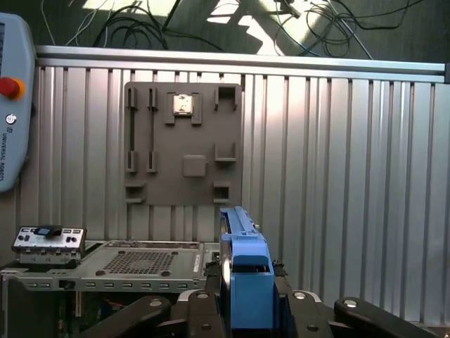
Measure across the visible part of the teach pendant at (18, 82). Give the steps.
True span ≈ 26.7 cm
Endpoints: (18, 16), (18, 177)
Span in the image = 177 − 16 = 161 px
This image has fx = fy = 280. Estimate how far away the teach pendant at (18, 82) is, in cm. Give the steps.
Depth = focal length × true span / span in the image = 280 × 26.7 / 161 = 46.4 cm
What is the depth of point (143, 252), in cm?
43.0
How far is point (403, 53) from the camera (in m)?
1.366
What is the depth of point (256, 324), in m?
0.128
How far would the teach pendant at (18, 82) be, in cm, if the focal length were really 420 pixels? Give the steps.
Depth = focal length × true span / span in the image = 420 × 26.7 / 161 = 69.7 cm
